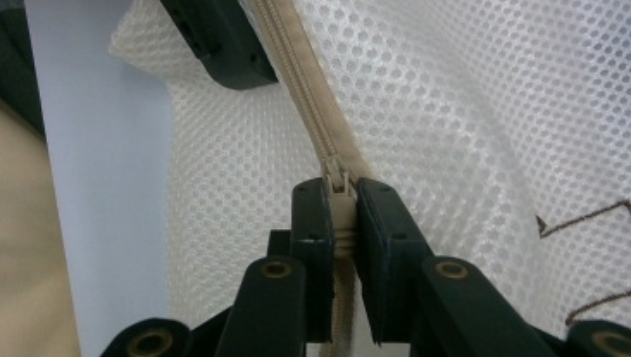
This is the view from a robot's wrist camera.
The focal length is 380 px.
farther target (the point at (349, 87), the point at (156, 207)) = The point at (156, 207)
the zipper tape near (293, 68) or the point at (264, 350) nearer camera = The point at (264, 350)
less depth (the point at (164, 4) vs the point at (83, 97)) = The point at (164, 4)
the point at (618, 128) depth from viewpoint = 14.7 centimeters
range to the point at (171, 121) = 15.9 centimeters
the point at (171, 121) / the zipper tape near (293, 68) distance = 8.5 centimeters
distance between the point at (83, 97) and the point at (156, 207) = 5.8 centimeters
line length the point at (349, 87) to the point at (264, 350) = 6.8 centimeters
